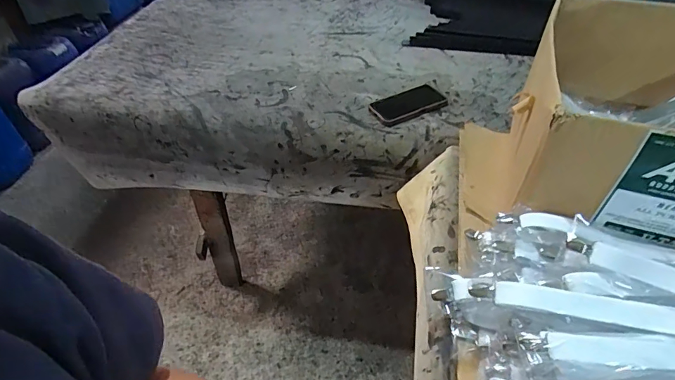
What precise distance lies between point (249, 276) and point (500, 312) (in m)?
1.207

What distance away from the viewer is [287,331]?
1366 millimetres

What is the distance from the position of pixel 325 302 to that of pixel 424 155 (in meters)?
0.795

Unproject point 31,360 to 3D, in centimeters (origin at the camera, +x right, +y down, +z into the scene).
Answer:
(-14.6, 8.1, 19.6)

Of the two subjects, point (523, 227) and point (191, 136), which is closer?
point (523, 227)

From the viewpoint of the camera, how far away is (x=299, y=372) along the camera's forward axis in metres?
1.281

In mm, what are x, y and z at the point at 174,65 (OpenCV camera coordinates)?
(-415, -315, 1044)

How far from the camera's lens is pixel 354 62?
1.050 meters

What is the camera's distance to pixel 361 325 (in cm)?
137.7

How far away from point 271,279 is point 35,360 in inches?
52.12

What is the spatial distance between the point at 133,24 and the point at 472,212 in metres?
1.106

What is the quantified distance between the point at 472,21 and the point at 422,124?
0.427m

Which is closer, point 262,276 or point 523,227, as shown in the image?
point 523,227

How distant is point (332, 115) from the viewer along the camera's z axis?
0.878 metres

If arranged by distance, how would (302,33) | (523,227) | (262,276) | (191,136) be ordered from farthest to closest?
(262,276), (302,33), (191,136), (523,227)

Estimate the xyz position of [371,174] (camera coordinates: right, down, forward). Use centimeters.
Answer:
(7.2, -3.4, 87.1)

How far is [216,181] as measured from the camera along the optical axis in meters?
0.979

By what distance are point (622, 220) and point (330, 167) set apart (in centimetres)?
52.6

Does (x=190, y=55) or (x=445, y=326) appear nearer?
(x=445, y=326)

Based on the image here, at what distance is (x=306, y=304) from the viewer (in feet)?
4.623

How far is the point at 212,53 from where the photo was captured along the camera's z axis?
1088 mm

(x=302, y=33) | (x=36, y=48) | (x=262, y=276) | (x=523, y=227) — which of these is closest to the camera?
(x=523, y=227)

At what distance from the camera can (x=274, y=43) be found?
3.623ft
